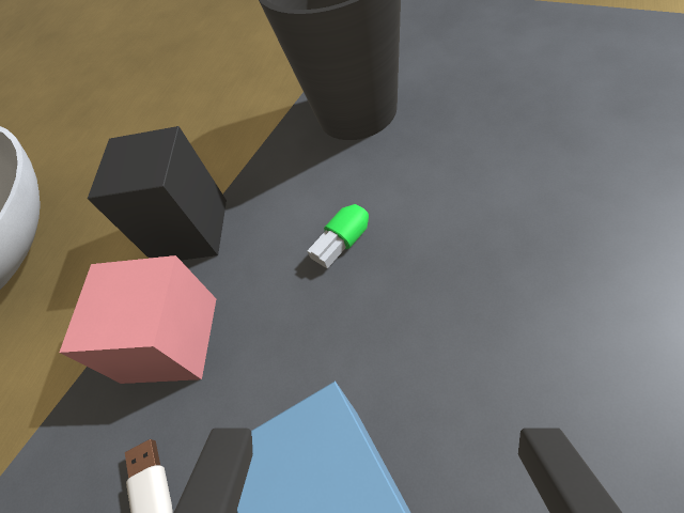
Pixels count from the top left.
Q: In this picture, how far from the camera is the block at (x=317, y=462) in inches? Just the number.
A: 5.5
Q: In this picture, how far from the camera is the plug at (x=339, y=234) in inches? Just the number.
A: 8.8
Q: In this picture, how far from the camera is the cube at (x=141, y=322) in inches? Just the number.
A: 7.3
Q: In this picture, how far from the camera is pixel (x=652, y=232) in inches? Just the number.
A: 8.1
